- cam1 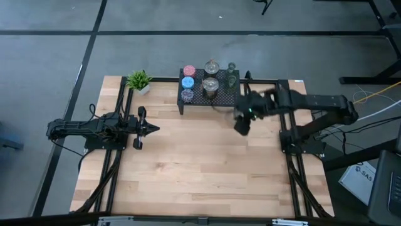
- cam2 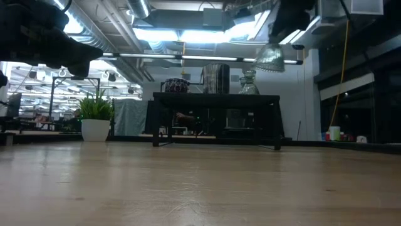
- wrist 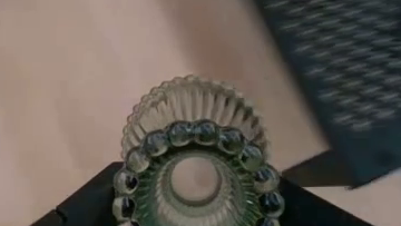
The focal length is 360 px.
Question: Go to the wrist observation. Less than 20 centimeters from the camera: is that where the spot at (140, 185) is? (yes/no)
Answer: yes

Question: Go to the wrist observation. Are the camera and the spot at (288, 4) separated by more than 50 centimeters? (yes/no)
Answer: no

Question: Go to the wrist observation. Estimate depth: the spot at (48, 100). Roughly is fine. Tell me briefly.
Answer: 34 centimeters from the camera.

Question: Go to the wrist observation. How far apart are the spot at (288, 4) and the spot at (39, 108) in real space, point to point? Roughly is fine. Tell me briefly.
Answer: 24 centimeters or so.

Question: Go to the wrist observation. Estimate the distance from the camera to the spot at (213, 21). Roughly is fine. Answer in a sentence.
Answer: The spot at (213, 21) sits about 38 centimeters away.

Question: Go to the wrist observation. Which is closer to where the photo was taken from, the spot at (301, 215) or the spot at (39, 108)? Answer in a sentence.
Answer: The spot at (301, 215) is in front.

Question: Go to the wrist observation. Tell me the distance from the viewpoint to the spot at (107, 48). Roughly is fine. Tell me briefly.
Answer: About 35 centimeters from the camera.

